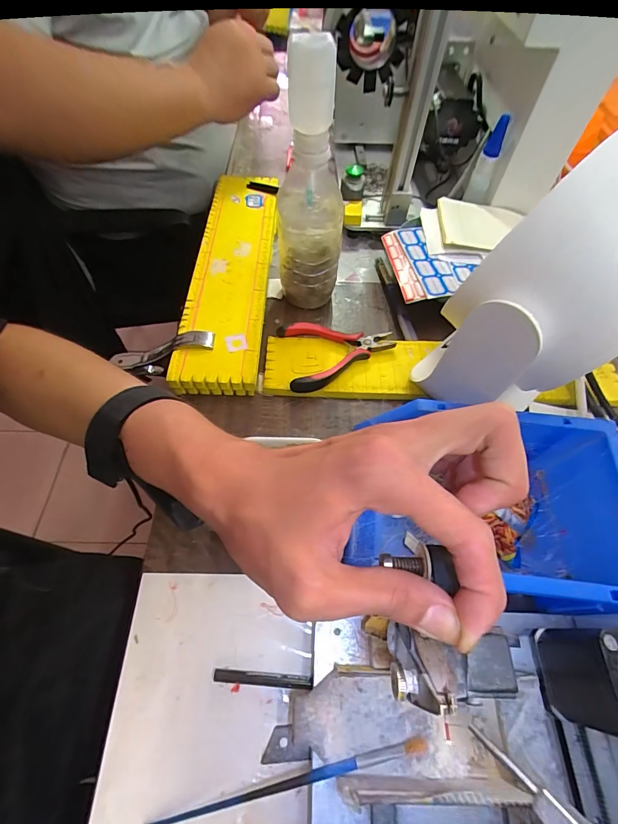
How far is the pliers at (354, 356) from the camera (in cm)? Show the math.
Edges: (277, 332), (396, 344)
True size across the view ≈ 11.5 cm
Apparent size = √((396 - 277)² + (344 - 332)²) = 120 px
Focal length ≈ 370 px
Distance = focal length · true size / apparent size = 370 · 11.5 / 120 = 35.5 cm
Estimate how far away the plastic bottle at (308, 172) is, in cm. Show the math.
Edges: (311, 32), (309, 309)
True size across the view ≈ 24.5 cm
Apparent size = √((311 - 309)² + (309 - 32)²) = 277 px
Distance = focal length · true size / apparent size = 370 · 24.5 / 277 = 32.7 cm
